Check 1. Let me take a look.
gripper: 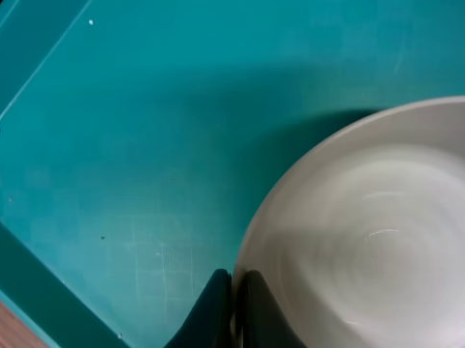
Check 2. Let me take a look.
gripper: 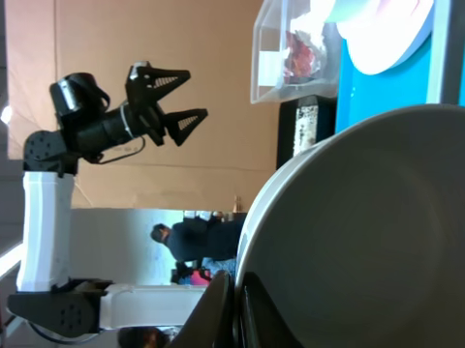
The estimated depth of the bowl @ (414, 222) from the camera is 0.137 m.
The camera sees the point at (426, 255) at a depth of 0.140 m.
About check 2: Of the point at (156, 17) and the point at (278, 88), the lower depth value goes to the point at (278, 88).
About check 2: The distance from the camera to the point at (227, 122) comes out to 1.050 m.
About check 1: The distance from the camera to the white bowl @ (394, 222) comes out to 0.117 m.
